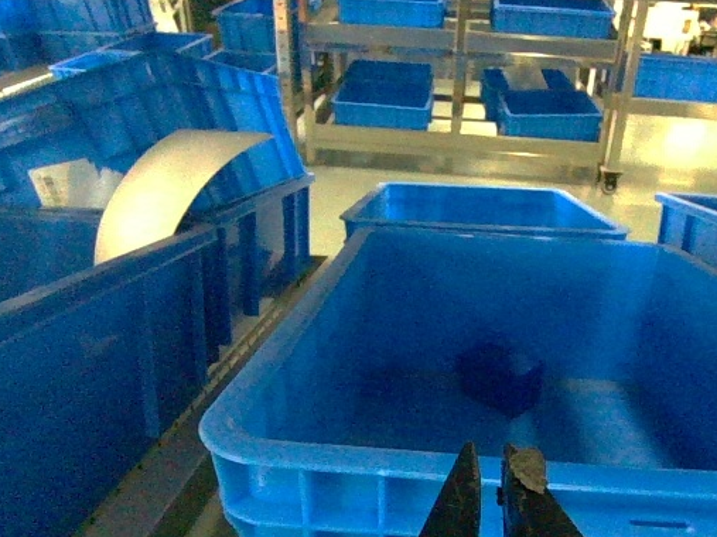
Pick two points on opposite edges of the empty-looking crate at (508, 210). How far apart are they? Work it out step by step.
Actual size ~ 32.0 cm
Opposite edges: (351, 208), (597, 212)
Size in the image = sqrt((597 - 351)**2 + (212 - 208)**2) = 246 px
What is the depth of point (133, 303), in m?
0.418
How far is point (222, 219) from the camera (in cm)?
59.1
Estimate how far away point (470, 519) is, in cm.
8.1
